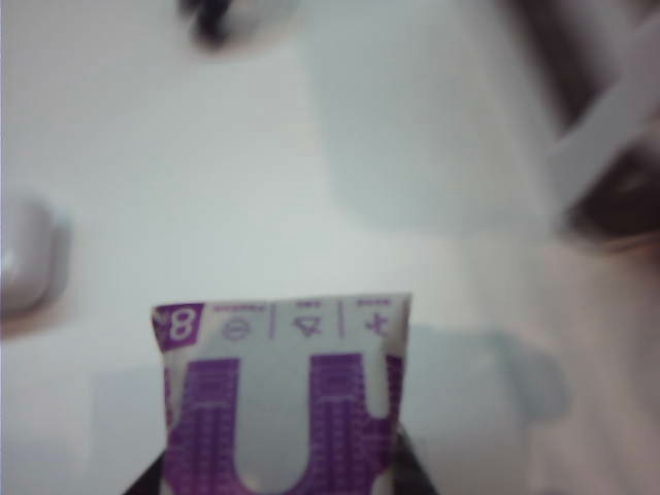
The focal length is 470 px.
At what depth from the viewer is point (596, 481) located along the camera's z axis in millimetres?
153

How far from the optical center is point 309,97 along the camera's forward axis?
0.225 metres

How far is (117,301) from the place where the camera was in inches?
7.10

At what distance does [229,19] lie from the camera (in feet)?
0.810

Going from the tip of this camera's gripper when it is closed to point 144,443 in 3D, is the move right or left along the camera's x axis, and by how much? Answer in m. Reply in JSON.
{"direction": "left", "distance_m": 0.056}

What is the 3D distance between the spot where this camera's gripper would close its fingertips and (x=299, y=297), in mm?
91

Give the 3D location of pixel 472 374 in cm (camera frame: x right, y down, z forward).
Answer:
(4.8, 4.5, 16.8)

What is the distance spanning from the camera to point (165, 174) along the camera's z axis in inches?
8.12

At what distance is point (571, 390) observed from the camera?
0.544 ft

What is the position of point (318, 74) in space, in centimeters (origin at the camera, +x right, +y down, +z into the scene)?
(-1.0, -8.6, 23.2)

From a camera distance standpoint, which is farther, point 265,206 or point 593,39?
point 265,206

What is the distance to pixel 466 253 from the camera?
0.189 metres

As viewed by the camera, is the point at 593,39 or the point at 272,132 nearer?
the point at 593,39

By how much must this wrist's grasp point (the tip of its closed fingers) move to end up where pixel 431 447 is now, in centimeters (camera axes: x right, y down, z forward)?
(4.0, 2.9, 6.3)

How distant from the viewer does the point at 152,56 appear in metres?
0.238

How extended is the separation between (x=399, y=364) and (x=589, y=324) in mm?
116

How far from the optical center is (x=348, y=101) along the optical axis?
0.735 ft

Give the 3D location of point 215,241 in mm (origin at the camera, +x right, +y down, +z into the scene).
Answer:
(-51, -3, 192)

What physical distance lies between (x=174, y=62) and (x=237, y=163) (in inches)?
2.85

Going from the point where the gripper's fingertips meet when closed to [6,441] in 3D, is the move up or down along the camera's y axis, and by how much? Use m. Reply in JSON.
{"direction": "down", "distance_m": 0.028}

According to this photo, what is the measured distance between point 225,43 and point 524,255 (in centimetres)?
17.9

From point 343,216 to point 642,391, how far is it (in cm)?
12.7

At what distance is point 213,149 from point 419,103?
98 mm

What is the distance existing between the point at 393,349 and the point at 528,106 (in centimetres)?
17.3

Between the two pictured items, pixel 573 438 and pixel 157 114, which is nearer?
pixel 573 438
